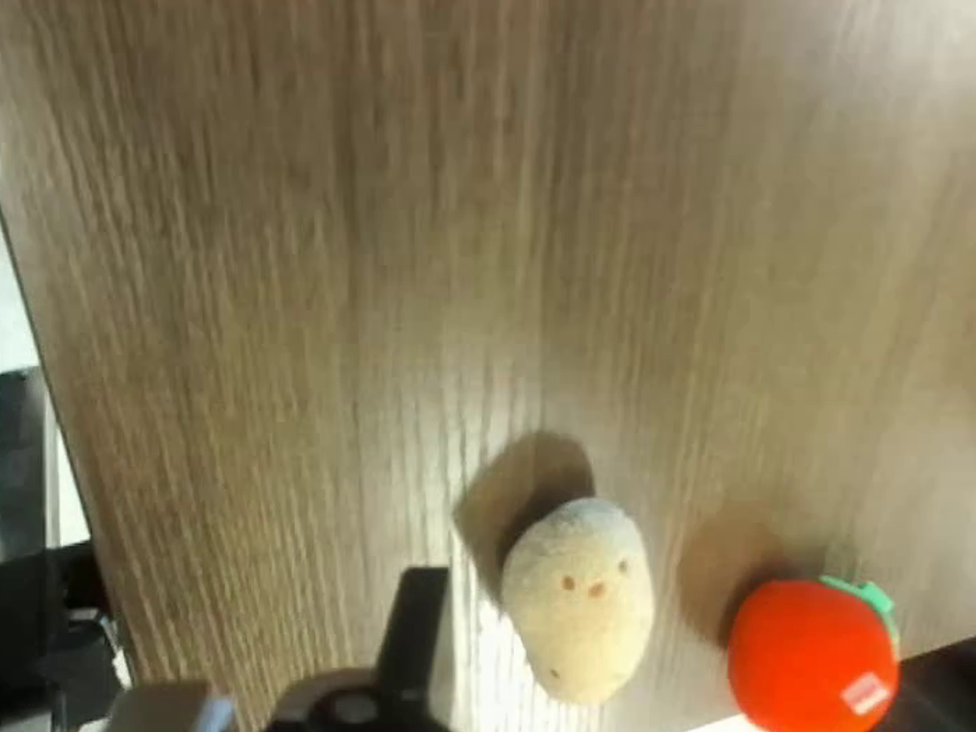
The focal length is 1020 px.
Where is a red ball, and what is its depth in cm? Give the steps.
Position in the image: (811, 647)
Endpoints: (730, 636), (896, 692)
Size in pixels = √((896 - 730)² + (692 - 636)²) = 175 px
Physical size ≈ 5.3 cm
Depth = focal length × physical size / size in pixels = 1020 × 5.3 / 175 = 30.9 cm
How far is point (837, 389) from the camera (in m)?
0.301
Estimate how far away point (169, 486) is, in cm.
22.9
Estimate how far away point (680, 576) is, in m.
0.318
